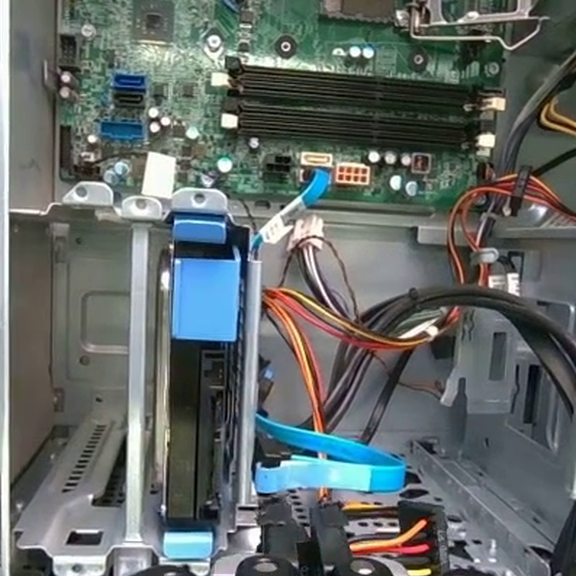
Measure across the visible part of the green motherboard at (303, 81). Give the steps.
Physical size ~ 24.3 cm
Endpoints: (59, 75), (499, 86)
Apparent size = sqrt((499 - 59)**2 + (86 - 75)**2) = 440 px
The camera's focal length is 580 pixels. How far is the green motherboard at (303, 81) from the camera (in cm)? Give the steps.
Distance from the camera = focal length * physical size / apparent size = 580 * 24.3 / 440 = 32.0 cm
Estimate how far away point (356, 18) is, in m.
0.315
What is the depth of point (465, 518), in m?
0.271
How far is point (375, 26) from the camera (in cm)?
31.8
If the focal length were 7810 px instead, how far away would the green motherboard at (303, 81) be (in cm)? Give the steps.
Distance from the camera = focal length * physical size / apparent size = 7810 * 24.3 / 440 = 431.3 cm
